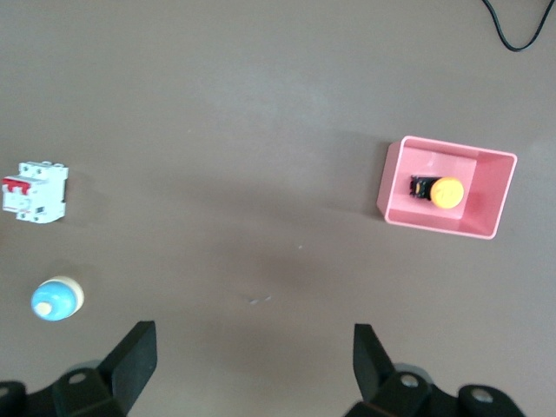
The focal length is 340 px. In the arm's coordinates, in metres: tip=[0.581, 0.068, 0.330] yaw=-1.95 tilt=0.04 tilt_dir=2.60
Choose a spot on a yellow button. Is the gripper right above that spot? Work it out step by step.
Yellow button: pixel (446, 191)
Going straight down, the gripper lands at: (272, 214)
Gap right in the picture ≈ 0.216 m
Gap up in the picture ≈ 0.039 m
Picture right, in the arm's axes = (cos(yaw), sin(yaw)) = (cos(-1.95), sin(-1.95)) = (-0.370, -0.929)
Picture up, in the arm's axes = (-sin(yaw), cos(yaw)) = (0.929, -0.370)
Move = gap right * picture right + gap up * picture up = 0.216 * (-0.370, -0.929) + 0.039 * (0.929, -0.370) = (-0.044, -0.215) m
Target = tip + move = (0.581, 0.068) + (-0.044, -0.215) = (0.537, -0.147) m
Length of the move = sqrt((-0.044)^2 + (-0.215)^2) = 0.219 m
Lined up (within 0.02 m)? 0.219 >= 0.02, so no
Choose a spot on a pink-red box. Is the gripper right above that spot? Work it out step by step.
Pink-red box: pixel (483, 169)
Going straight down, the gripper lands at: (272, 214)
Gap right in the picture ≈ 0.294 m
Gap up in the picture ≈ 0.062 m
Picture right, in the arm's axes = (cos(yaw), sin(yaw)) = (cos(-1.95), sin(-1.95)) = (-0.370, -0.929)
Picture up, in the arm's axes = (-sin(yaw), cos(yaw)) = (0.929, -0.370)
Move = gap right * picture right + gap up * picture up = 0.294 * (-0.370, -0.929) + 0.062 * (0.929, -0.370) = (-0.051, -0.296) m
Target = tip + move = (0.581, 0.068) + (-0.051, -0.296) = (0.530, -0.228) m
Length of the move = sqrt((-0.051)^2 + (-0.296)^2) = 0.300 m
Lined up (within 0.02 m)? 0.300 >= 0.02, so no
